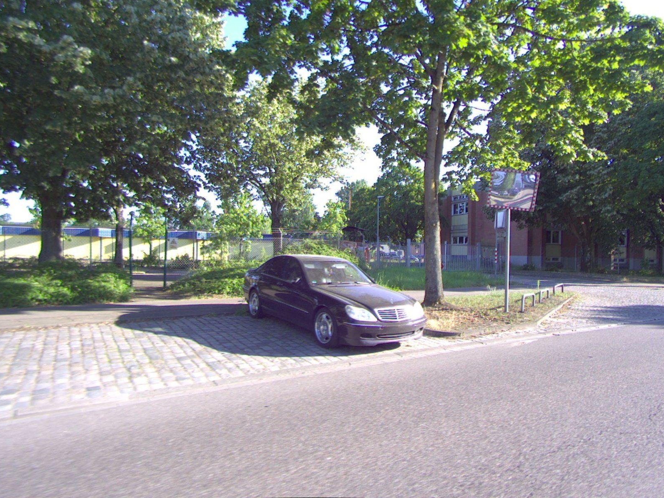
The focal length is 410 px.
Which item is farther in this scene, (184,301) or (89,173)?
(89,173)

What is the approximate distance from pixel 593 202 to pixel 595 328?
22.9m

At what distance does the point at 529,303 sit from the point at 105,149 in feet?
44.4

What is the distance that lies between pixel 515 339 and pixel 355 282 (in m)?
3.15

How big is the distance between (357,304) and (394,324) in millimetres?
658

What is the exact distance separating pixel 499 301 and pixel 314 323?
7.01 metres

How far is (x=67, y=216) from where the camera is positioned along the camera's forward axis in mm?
11712

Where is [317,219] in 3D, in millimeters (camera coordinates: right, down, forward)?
(-1522, -2922, 42385)

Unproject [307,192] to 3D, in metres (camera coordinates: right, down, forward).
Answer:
(-1.05, -2.29, 17.27)

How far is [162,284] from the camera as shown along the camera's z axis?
13.0 meters

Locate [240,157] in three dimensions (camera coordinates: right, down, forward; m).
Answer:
(-4.14, -3.96, 18.38)

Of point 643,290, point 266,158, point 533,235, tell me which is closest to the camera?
point 266,158

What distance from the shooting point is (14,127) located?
10009 millimetres

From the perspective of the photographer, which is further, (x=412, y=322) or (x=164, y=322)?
(x=164, y=322)

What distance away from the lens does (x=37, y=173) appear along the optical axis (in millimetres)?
10296

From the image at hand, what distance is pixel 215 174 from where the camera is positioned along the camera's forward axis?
1639cm

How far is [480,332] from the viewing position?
8.25 metres

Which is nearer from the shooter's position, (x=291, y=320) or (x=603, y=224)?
(x=291, y=320)

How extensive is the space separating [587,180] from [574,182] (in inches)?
63.7

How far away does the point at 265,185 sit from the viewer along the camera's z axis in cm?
1703

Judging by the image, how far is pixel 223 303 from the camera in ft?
34.1

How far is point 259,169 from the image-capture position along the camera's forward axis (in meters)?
19.2

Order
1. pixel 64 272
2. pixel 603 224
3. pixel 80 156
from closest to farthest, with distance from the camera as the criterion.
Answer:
1. pixel 80 156
2. pixel 64 272
3. pixel 603 224
